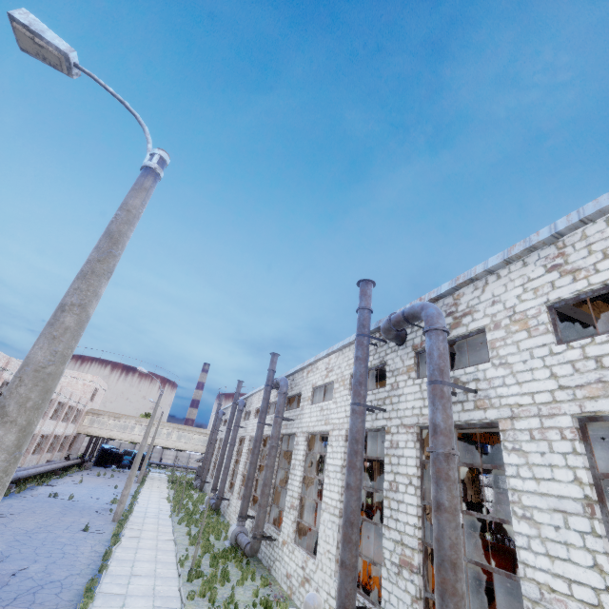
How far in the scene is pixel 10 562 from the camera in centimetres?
1248

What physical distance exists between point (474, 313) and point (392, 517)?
684 centimetres

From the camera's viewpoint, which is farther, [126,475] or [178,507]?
[126,475]

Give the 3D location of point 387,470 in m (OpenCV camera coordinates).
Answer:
(2.85, 5.68, 10.41)

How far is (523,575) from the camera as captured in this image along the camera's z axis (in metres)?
6.02

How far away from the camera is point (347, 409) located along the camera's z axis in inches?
552

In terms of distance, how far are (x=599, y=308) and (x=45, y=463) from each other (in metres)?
47.0

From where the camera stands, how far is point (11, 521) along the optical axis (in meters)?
17.3

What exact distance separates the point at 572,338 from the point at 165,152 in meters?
15.4

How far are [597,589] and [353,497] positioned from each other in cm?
606

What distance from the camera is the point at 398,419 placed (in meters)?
10.7

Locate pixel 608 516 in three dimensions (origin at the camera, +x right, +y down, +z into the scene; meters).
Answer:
(5.31, 3.70, 5.32)

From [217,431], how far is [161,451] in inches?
1391

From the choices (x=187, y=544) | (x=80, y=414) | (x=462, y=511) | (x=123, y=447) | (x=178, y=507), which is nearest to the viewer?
(x=462, y=511)

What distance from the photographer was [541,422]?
21.5ft

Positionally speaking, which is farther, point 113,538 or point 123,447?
point 123,447

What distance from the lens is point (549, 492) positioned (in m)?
6.05

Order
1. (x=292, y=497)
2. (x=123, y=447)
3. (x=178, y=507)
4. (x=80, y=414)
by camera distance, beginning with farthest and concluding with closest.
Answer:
(x=123, y=447) → (x=80, y=414) → (x=178, y=507) → (x=292, y=497)

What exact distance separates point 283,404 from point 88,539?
41.3 feet

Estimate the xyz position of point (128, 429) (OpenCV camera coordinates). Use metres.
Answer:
(-27.22, 19.40, 47.22)

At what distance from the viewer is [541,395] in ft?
22.0

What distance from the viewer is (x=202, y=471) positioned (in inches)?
1692
